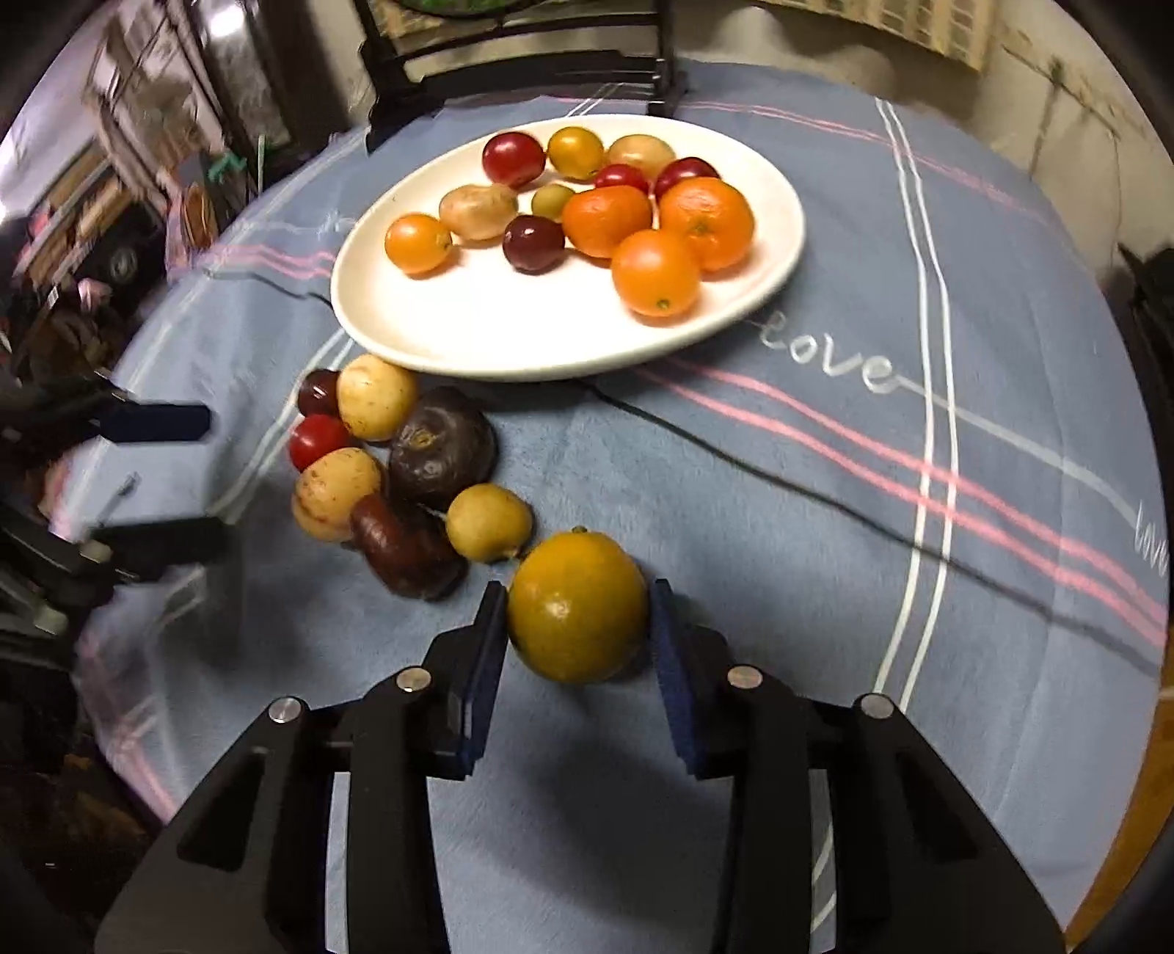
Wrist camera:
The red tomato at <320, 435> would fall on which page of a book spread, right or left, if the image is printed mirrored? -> right
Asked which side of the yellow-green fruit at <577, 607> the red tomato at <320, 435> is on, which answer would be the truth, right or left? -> left
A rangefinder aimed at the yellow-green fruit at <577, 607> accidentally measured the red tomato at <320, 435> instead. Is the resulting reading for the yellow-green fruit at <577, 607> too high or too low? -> too high
